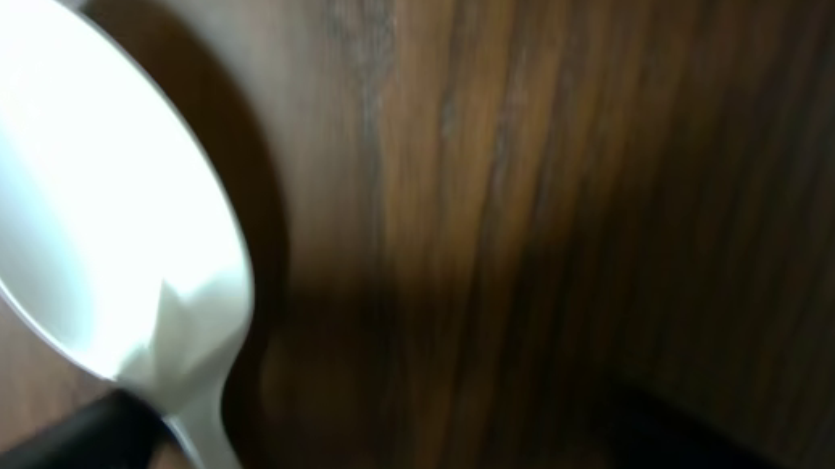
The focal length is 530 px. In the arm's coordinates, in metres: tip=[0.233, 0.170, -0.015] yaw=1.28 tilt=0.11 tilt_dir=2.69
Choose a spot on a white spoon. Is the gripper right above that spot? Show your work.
White spoon: at (86, 195)
Spot straight below the gripper: (369, 404)
Error right in the image ≈ -0.044 m
Error up in the image ≈ 0.041 m
Image right, in the arm's axes = (cos(yaw), sin(yaw)) = (cos(1.28), sin(1.28)) = (0.287, 0.958)
Image up, in the arm's axes = (-sin(yaw), cos(yaw)) = (-0.958, 0.287)
Move = error right * image right + error up * image up = -0.044 * (0.287, 0.958) + 0.041 * (-0.958, 0.287) = (-0.052, -0.030) m
Goal = tip + move = (0.233, 0.170) + (-0.052, -0.030) = (0.181, 0.140) m
Length of the move = sqrt((-0.052)^2 + (-0.030)^2) = 0.060 m
Lined up (within 0.02 m)? 0.060 >= 0.02, so no
